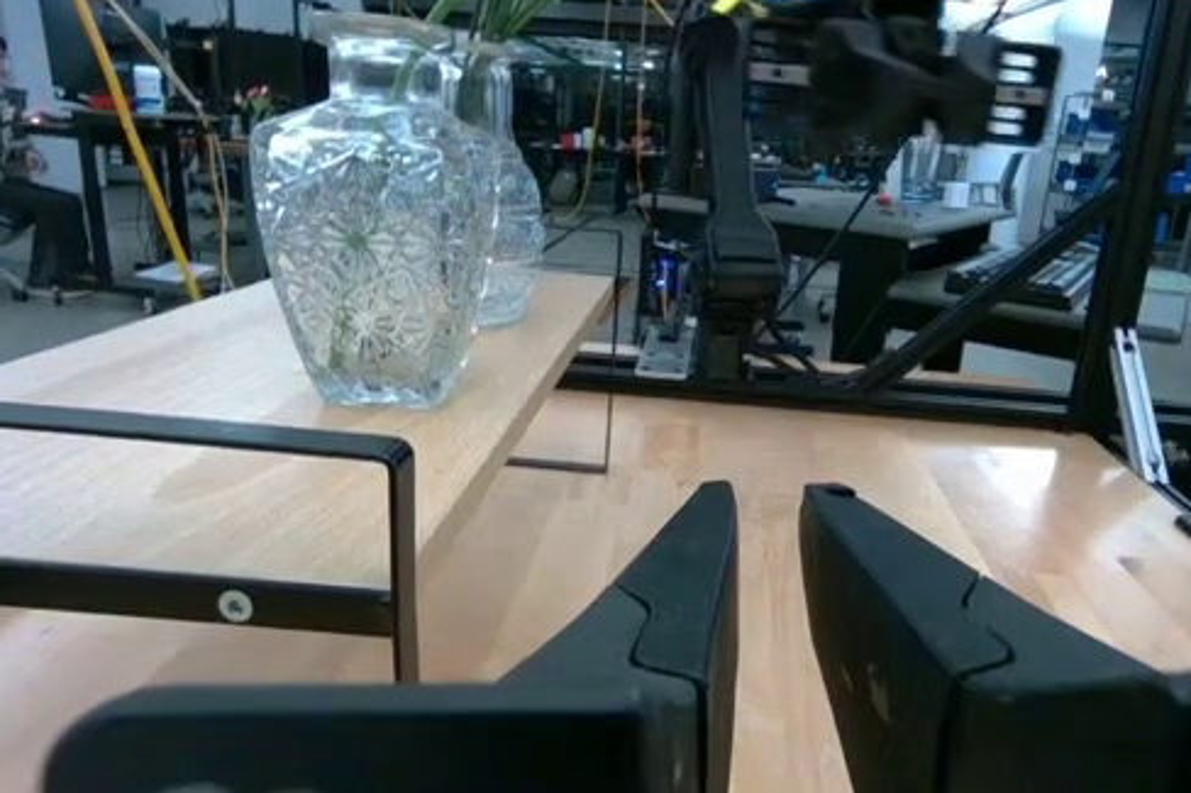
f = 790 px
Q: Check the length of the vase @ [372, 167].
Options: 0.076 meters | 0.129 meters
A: 0.129 meters
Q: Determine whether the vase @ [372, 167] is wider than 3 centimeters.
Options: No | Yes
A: Yes
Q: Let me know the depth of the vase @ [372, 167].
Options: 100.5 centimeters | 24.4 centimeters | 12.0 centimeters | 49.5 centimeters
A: 24.4 centimeters
